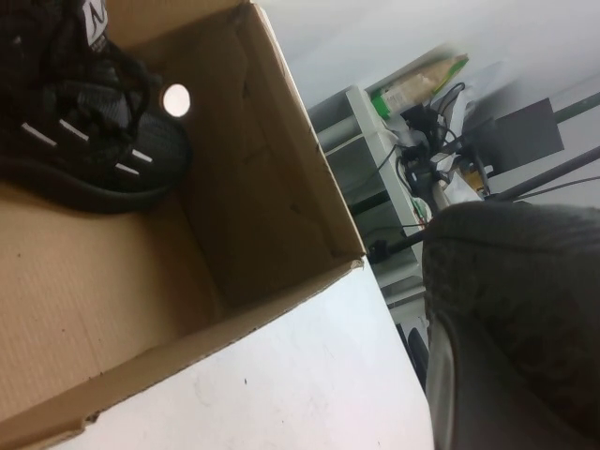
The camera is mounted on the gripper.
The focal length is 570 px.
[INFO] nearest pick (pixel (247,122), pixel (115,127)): Pixel (115,127).
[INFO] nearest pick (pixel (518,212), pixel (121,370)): Pixel (518,212).
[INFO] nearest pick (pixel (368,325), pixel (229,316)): Pixel (229,316).
